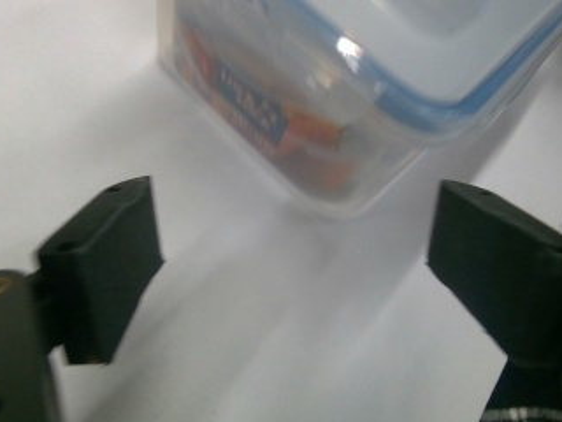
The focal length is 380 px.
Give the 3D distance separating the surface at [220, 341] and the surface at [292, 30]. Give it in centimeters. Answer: 9.4 cm
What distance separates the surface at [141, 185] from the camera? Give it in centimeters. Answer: 9.1 cm
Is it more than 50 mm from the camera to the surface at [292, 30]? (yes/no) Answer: yes
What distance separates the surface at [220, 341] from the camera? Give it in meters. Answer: 0.116 m
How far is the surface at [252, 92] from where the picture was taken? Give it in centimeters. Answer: 13.6 cm
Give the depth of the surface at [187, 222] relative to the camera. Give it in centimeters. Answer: 13.3 cm
